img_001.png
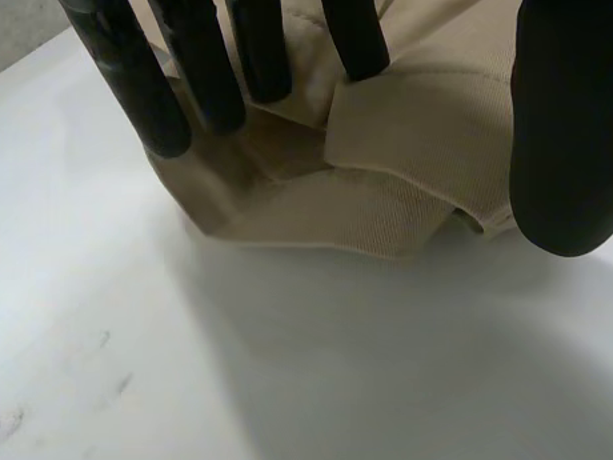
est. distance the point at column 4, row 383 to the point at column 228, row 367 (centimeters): 8.8
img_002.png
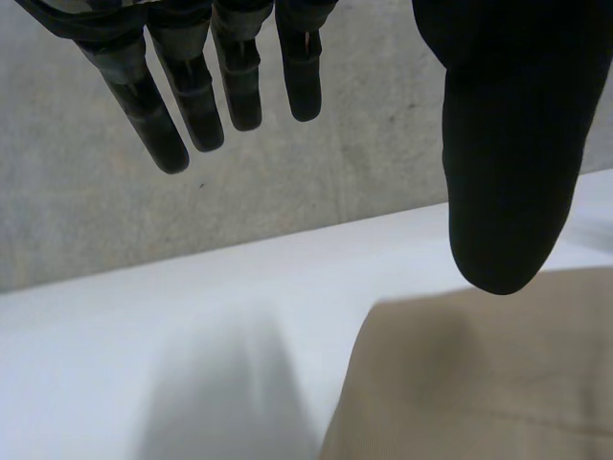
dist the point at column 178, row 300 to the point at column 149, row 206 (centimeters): 20.4
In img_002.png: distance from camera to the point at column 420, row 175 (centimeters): 63.1
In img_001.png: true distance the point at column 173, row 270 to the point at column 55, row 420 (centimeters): 5.6
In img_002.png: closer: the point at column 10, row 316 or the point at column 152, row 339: point at column 152, row 339
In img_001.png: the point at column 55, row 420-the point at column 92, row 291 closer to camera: point at column 55, row 420
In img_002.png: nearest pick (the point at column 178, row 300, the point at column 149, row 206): point at column 178, row 300
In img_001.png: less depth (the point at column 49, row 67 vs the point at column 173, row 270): point at column 173, row 270
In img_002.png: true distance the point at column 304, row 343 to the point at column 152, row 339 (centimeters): 13.3
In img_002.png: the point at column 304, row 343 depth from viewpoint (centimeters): 29.2
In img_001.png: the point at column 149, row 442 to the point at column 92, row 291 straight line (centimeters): 7.5
